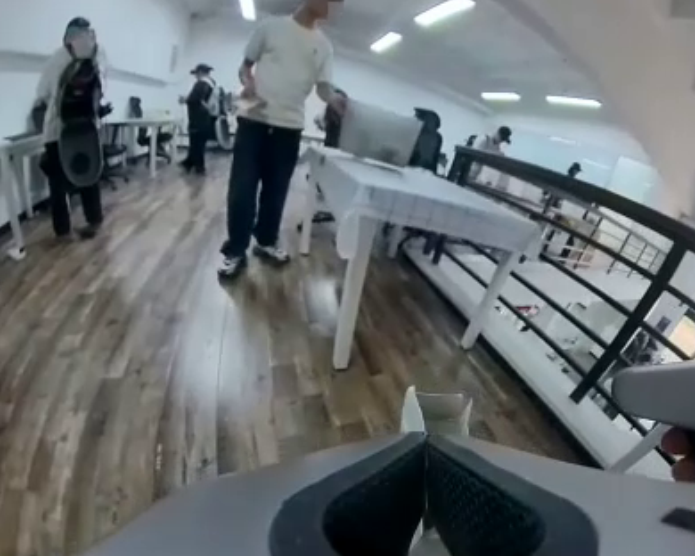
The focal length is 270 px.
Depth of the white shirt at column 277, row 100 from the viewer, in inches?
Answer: 55.4
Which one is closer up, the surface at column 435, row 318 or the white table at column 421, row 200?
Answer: white table at column 421, row 200
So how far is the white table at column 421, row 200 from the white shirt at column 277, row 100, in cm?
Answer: 116.8
